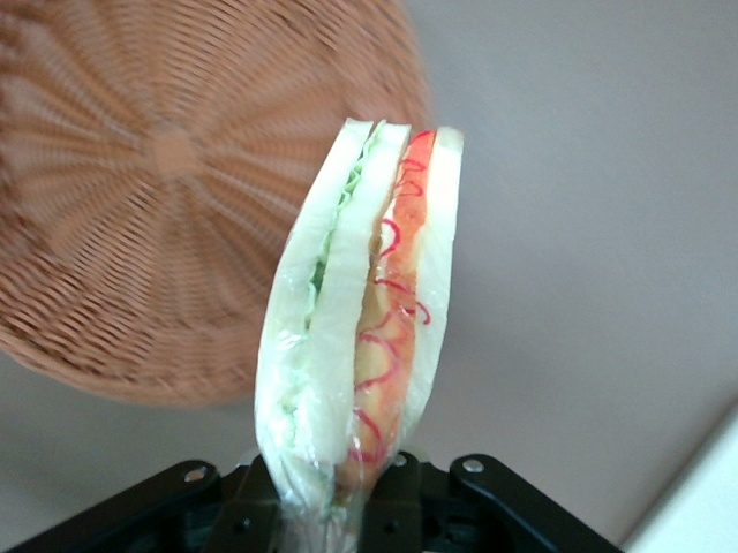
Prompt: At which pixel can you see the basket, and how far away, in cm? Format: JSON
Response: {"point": [151, 195], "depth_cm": 27.7}

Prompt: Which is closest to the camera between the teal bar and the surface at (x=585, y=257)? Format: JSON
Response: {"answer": null}

